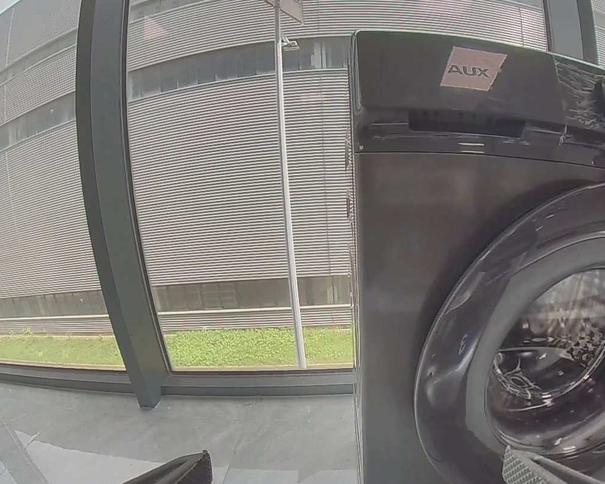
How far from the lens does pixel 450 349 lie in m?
0.28

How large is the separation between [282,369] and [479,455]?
0.86 metres

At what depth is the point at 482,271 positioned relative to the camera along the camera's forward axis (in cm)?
26.2

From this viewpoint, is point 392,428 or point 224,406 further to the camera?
point 224,406

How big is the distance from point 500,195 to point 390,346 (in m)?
0.20

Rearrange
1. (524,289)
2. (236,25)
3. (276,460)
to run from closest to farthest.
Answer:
(524,289) < (276,460) < (236,25)

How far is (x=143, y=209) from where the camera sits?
1044 mm

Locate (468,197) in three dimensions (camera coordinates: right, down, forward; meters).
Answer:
(0.160, -0.048, 0.282)

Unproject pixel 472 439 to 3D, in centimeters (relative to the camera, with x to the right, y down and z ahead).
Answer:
(20.8, 24.1, 30.1)

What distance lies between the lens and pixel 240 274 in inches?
41.15

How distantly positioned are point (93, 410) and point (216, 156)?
103.9 centimetres

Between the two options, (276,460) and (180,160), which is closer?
(276,460)

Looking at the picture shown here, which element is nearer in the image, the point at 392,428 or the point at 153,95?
the point at 392,428

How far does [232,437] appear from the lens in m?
0.83

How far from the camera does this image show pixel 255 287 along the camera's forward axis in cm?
105.0

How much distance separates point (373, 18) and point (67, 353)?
1.74m

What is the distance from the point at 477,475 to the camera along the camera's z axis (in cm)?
30.7

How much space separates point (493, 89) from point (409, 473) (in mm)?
488

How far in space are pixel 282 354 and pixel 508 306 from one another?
92.4 centimetres

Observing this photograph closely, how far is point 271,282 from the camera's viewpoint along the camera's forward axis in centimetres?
104.0

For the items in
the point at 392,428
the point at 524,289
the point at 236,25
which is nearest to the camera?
the point at 524,289

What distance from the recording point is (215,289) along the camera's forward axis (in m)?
1.07

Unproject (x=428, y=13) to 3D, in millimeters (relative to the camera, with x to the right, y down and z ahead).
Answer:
(357, -725, 827)
